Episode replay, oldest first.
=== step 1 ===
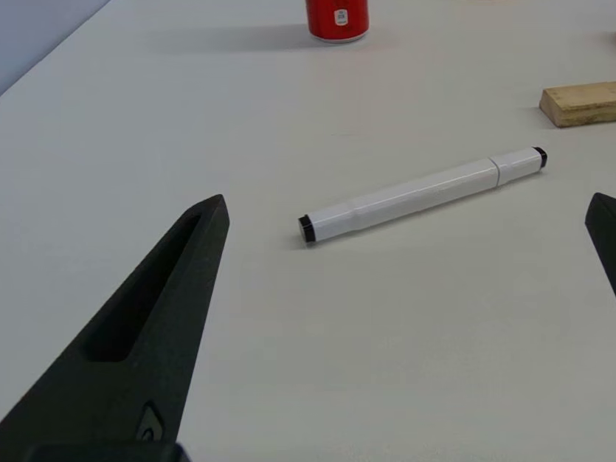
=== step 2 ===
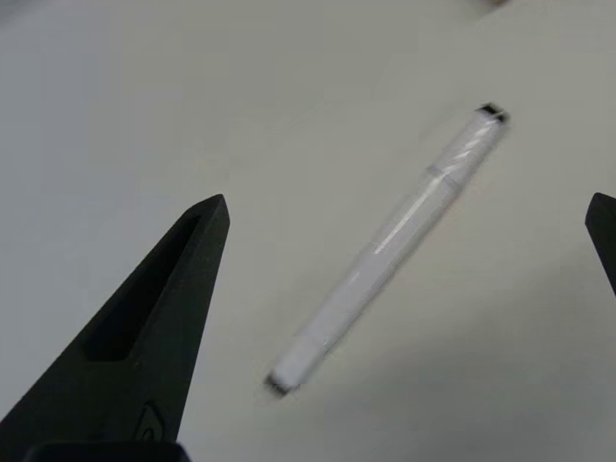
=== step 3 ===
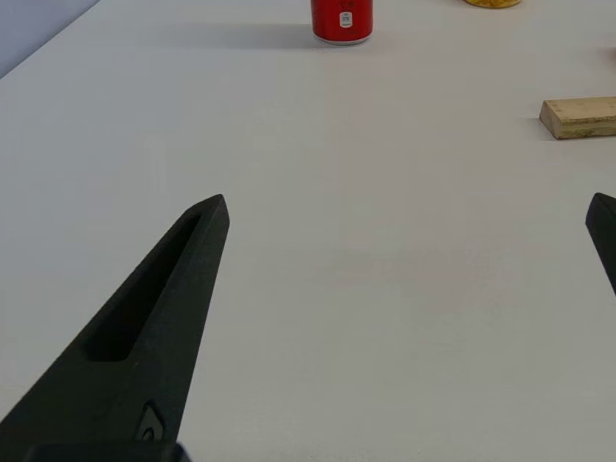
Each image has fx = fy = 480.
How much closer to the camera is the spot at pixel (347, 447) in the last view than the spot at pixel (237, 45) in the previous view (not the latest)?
70 millimetres

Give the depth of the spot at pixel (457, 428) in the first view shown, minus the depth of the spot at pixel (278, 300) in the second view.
-55 millimetres

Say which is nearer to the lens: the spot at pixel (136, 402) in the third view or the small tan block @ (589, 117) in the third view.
The spot at pixel (136, 402) in the third view

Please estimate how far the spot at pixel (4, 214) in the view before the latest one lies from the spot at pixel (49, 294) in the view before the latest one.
53 millimetres

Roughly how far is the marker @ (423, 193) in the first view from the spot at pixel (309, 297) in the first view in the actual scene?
88 millimetres

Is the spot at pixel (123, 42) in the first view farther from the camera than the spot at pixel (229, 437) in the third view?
Yes

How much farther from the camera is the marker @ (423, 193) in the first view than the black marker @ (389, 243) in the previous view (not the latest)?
48 millimetres

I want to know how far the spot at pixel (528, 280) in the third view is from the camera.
224 millimetres

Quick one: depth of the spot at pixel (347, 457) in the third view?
173 millimetres

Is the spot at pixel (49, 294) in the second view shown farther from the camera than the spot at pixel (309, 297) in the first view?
Yes

